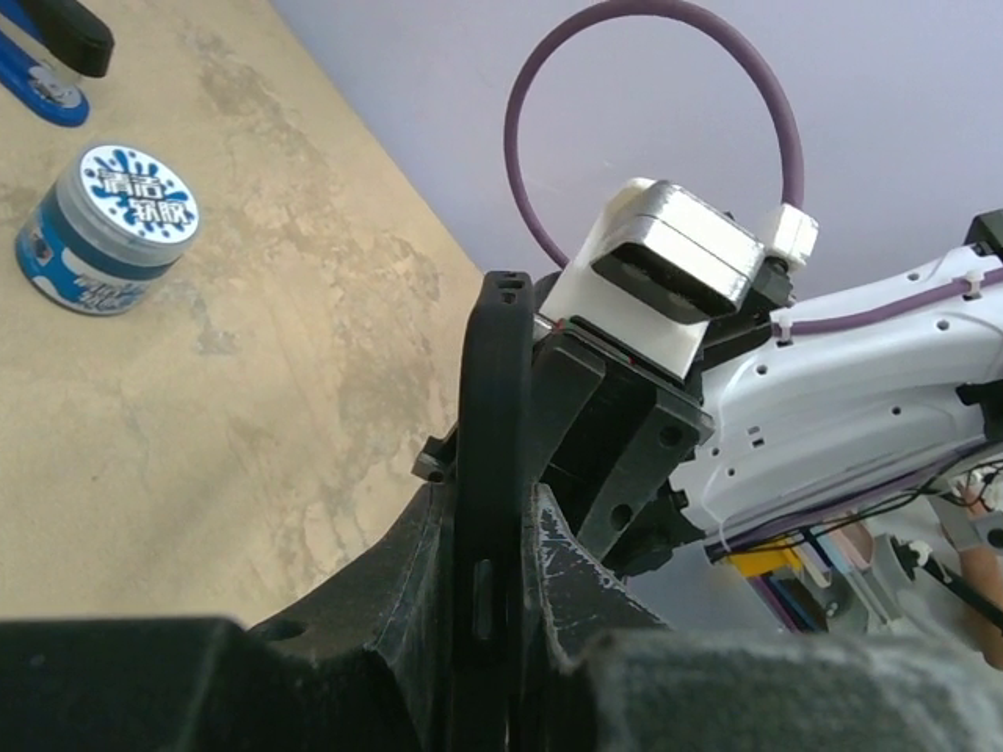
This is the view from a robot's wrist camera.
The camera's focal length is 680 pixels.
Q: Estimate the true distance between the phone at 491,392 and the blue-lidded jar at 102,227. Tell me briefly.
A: The Euclidean distance from the phone at 491,392 to the blue-lidded jar at 102,227 measures 28.8 cm.
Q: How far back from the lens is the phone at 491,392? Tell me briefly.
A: The distance from the camera to the phone at 491,392 is 11.6 cm.
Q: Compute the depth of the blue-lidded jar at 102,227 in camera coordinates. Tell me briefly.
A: The blue-lidded jar at 102,227 lies at roughly 31.6 cm from the camera.
